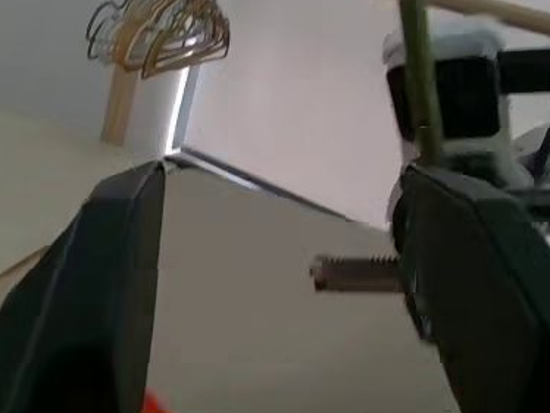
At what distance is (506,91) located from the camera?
0.819 feet

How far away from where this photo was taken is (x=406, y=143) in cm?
25.9

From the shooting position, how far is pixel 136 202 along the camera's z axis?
77mm

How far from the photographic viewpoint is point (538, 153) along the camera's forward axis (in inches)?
11.78

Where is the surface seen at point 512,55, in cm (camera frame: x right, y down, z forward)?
(10.0, -6.4, 24.7)

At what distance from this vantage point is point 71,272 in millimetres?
66

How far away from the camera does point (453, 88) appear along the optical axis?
0.795 feet

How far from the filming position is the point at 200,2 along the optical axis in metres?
0.767

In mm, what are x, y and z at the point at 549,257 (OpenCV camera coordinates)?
(33, 6, 73)

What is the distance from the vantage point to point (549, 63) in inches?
9.61

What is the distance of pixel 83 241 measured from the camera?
0.069 meters

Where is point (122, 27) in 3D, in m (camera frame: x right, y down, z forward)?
(-0.185, -0.219, 0.676)

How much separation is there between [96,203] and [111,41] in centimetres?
65.1

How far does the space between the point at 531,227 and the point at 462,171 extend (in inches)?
6.66
